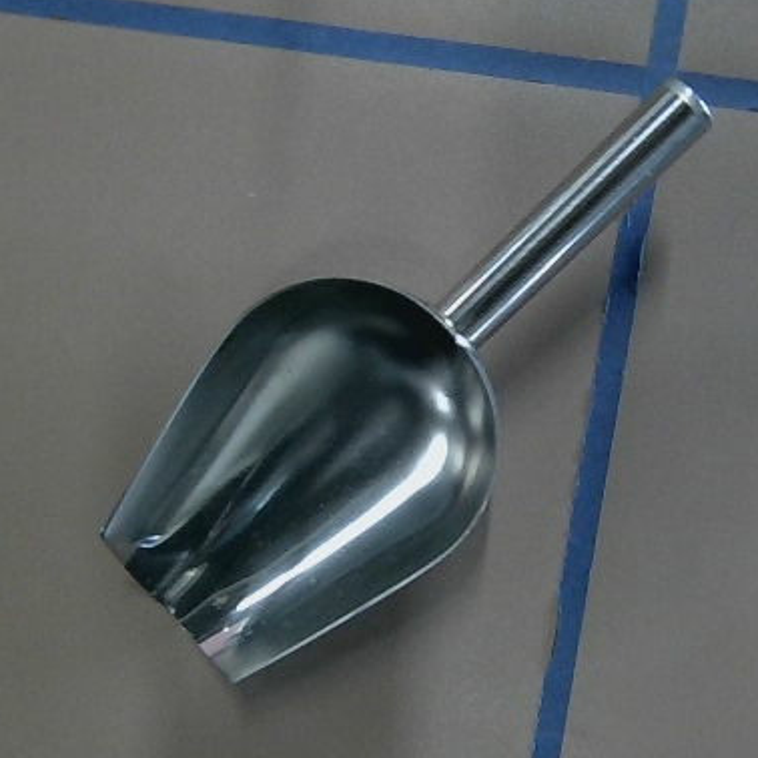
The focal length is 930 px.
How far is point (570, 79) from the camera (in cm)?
29.6
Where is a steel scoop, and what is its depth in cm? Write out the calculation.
Position in the image: (317, 468)
Opposite edges: (171, 610), (690, 91)
Size in the image = sqrt((690 - 171)**2 + (610 - 91)**2) = 734 px
Real size ~ 21.8 cm
Depth = focal length * real size / size in the image = 930 * 21.8 / 734 = 27.6 cm
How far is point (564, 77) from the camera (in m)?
0.296
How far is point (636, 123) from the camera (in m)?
0.248
